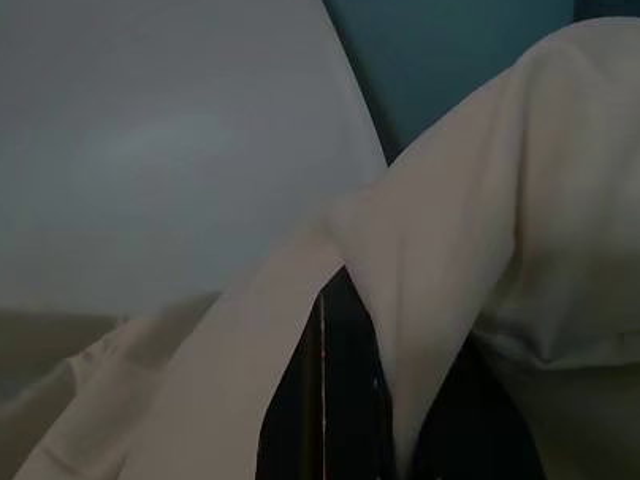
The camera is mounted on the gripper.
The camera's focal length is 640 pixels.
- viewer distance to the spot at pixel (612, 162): 3.0 in
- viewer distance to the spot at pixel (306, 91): 22.0 in
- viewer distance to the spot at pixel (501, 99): 3.4 in
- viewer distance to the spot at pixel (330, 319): 3.2 in
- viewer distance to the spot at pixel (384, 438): 2.8 in
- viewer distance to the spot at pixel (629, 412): 3.5 in
